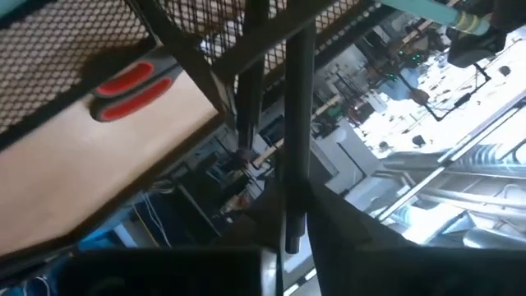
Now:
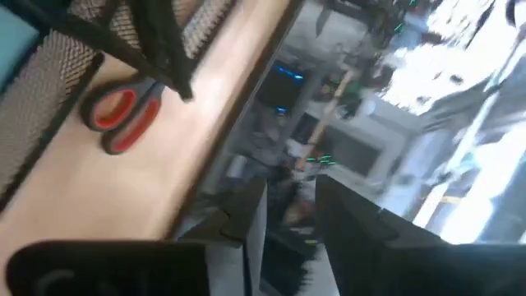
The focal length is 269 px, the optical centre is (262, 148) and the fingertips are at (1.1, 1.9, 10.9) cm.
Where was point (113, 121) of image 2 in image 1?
[114, 89]
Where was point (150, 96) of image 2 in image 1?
[166, 74]
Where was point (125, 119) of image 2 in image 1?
[129, 90]
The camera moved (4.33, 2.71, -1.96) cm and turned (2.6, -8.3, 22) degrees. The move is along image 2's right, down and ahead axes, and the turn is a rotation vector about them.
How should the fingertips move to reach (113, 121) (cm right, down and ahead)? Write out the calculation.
In image 1: (114, 89)
Lens distortion: small
Without the rotation = (114, 89) rotated by (-2.6, 8.3, -22) degrees = (153, 153)
Parallax in x = 153 - 113 = 40 px
Pixels from centre = 153 - 262 = -109 px
Depth = (focal length * move right - pixels from centre * move ahead) / parallax = (269 * 4.33 - (-109) * (-1.96)) / 40 = (1164.77 - 213.64) / 40 = 951.13 / 40 = 23.8 cm
Right of the camera = (x - centre x) * depth / focal length = (113 - 262) * 23.8 / 269 = -13.2 cm
Down from the camera = (y - centre y) * depth / focal length = (121 - 148) * 23.8 / 269 = -2.4 cm
Offset = (right, down, depth) - fingertips = (-13.2, -2.4, 23.8) - (1.1, 1.9, 10.9) = (-14.3, -4.3, 12.9) cm
Would the fingertips close on that exact spot? no
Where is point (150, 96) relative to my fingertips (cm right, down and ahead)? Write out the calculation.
In image 1: (166, 74)
Lens distortion: small
Without the rotation = (166, 74) rotated by (-2.6, 8.3, -22) degrees = (191, 122)
Parallax in x = 191 - 150 = 41 px
Pixels from centre = 191 - 262 = -71 px
Depth = (focal length * move right - pixels from centre * move ahead) / parallax = (269 * 4.33 - (-71) * (-1.96)) / 41 = (1164.77 - 139.16) / 41 = 1025.61 / 41 = 25.0 cm
Right of the camera = (x - centre x) * depth / focal length = (150 - 262) * 25.0 / 269 = -10.4 cm
Down from the camera = (y - centre y) * depth / focal length = (96 - 148) * 25.0 / 269 = -4.8 cm
Offset = (right, down, depth) - fingertips = (-10.4, -4.8, 25.0) - (1.1, 1.9, 10.9) = (-11.5, -6.7, 14.1) cm
Would the fingertips close on that exact spot? no
